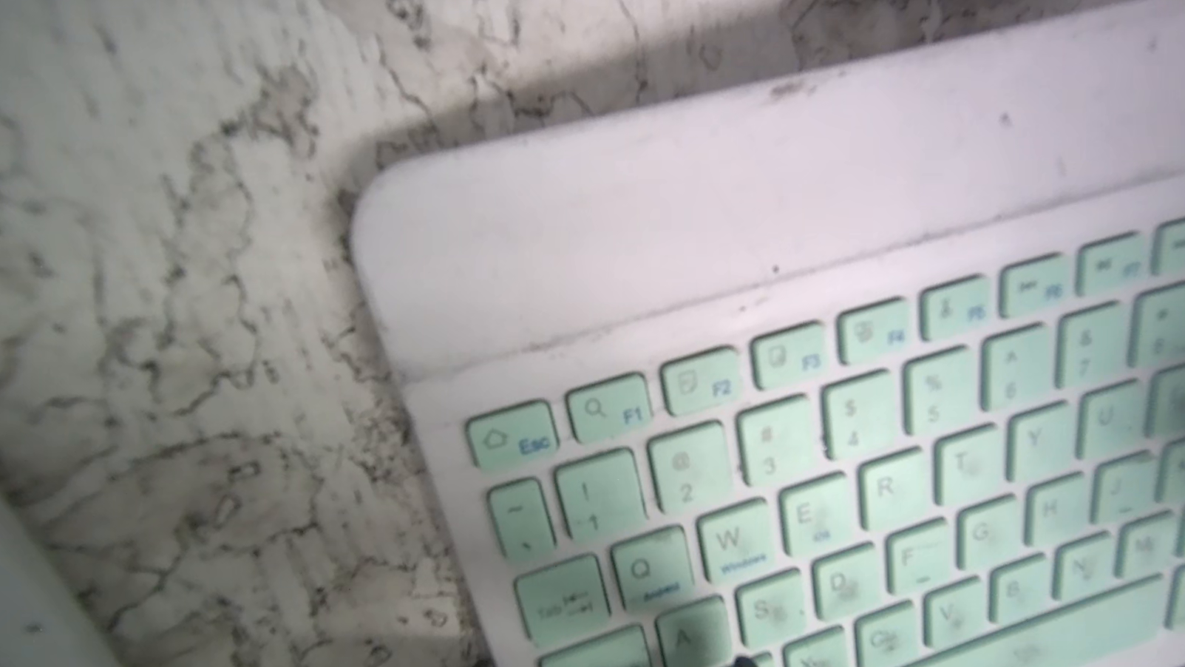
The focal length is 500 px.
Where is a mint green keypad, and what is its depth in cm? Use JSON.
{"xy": [778, 432], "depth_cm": 8.5}
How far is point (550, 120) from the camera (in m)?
0.08
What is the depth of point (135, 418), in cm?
6.4
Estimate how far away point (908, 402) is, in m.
0.09
